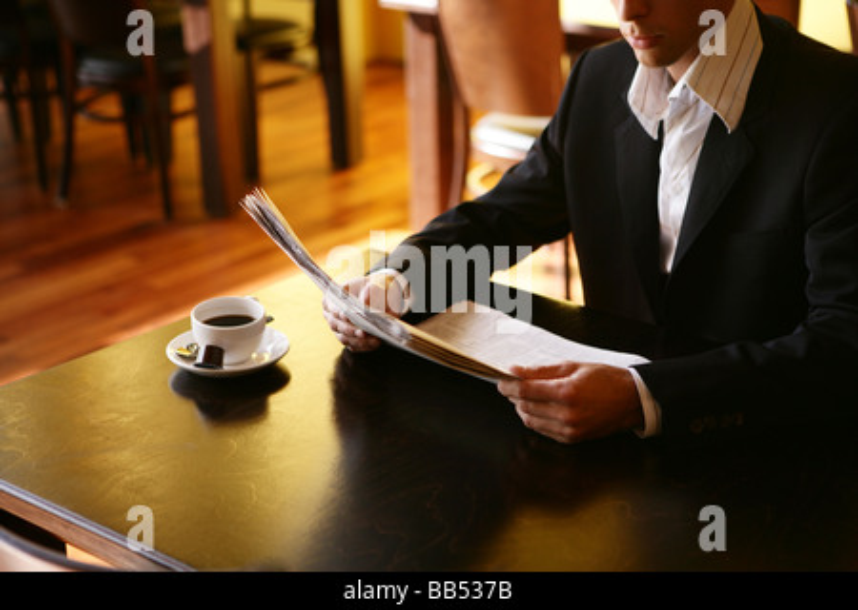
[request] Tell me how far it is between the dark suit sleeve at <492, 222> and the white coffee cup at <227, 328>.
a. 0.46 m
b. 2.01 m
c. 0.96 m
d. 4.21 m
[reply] a. 0.46 m
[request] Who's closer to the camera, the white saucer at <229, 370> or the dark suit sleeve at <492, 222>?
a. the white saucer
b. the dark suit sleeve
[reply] a. the white saucer
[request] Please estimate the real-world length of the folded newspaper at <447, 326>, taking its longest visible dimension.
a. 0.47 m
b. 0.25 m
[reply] a. 0.47 m
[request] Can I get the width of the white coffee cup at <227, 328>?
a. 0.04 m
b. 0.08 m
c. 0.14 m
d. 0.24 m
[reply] b. 0.08 m
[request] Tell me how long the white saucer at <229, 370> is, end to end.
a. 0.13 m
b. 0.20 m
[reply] a. 0.13 m
